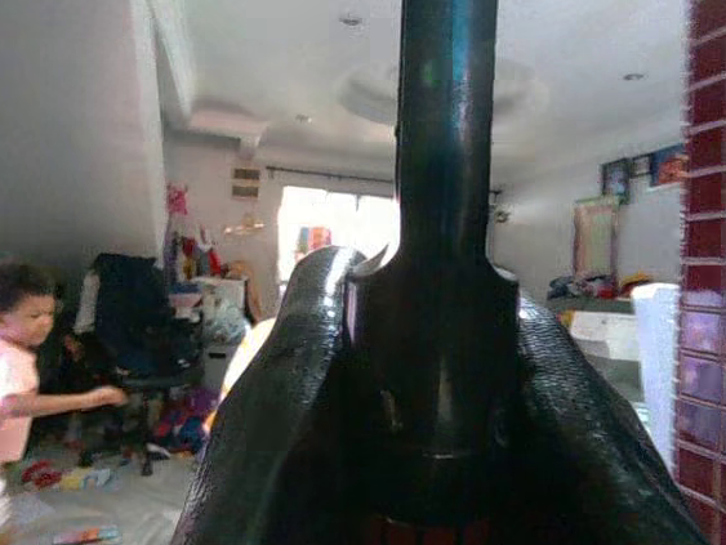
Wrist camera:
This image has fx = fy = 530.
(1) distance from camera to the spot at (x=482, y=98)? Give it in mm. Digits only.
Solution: 61
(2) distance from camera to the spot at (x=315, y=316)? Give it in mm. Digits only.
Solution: 69
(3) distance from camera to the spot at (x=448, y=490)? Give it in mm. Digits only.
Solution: 64
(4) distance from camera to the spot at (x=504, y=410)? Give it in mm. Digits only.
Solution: 63
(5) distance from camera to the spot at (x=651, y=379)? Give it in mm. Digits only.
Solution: 904
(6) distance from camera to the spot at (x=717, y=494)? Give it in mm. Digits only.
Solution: 526
